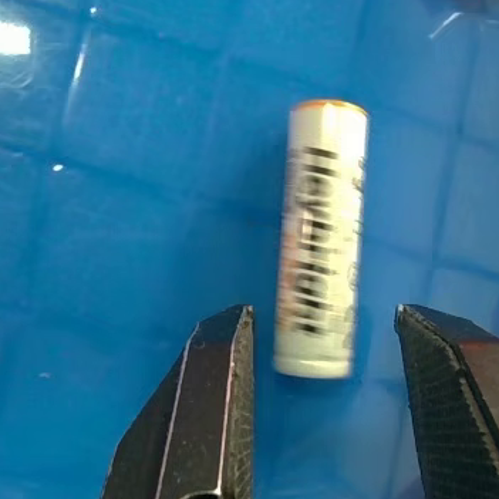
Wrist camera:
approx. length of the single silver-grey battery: 53 millimeters
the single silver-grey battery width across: 15 millimeters
